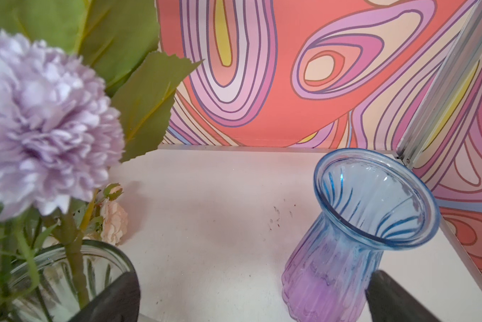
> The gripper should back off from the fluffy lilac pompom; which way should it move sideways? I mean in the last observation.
Right
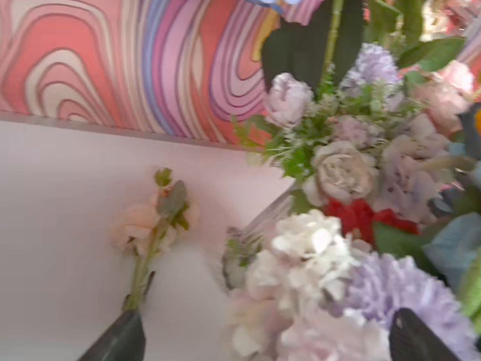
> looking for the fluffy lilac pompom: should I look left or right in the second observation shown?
Right
